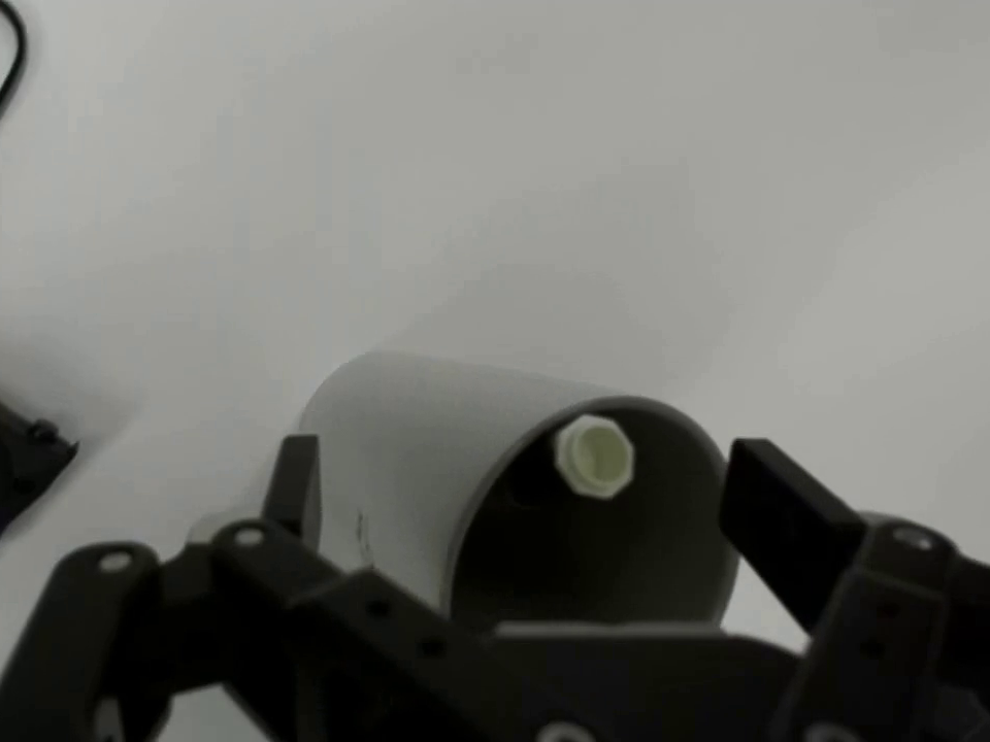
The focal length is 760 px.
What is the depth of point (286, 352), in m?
0.269
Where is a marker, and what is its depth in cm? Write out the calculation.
Location: (595, 457)
Edge pixels: (569, 423), (620, 492)
Size in pixels = √((620 - 569)² + (492 - 423)²) = 86 px
Actual size ≈ 1.6 cm
Depth = focal length × actual size / size in pixels = 760 × 1.6 / 86 = 14.1 cm
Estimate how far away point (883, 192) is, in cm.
38.2
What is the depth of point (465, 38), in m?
0.277
